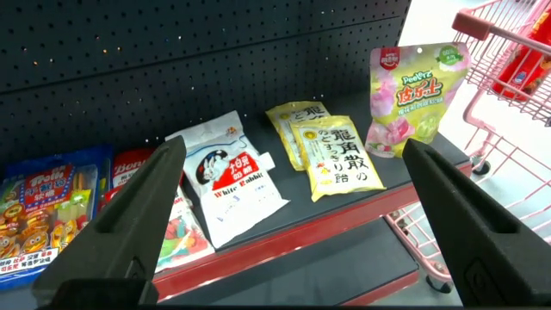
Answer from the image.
Input: Of the two, the surface at x=197, y=37 and the surface at x=328, y=49, which is closest to the camera?
(A) the surface at x=197, y=37
(B) the surface at x=328, y=49
Output: (A)
Input: In this image, is the surface at x=158, y=101 over 0.2 meters away from the camera?
(A) Yes
(B) No
Output: (A)
Input: Need to know how much deeper the surface at x=428, y=260 is than the surface at x=71, y=85.
(A) 0.18 meters
(B) 0.36 meters
Output: (B)
Input: How far is the surface at x=521, y=53 from me, looking through this camera?
(A) 0.25 meters
(B) 0.47 meters
Output: (B)
Input: What's the z-distance of the surface at x=470, y=282 from the camera?
(A) 0.05 meters
(B) 0.08 meters
Output: (B)
